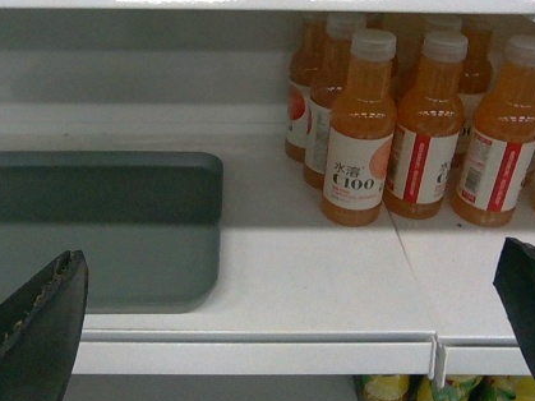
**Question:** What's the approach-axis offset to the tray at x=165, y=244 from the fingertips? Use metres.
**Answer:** Approx. 0.302 m.

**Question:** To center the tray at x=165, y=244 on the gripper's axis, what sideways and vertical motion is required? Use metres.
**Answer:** Left by 0.089 m, then down by 0.259 m.

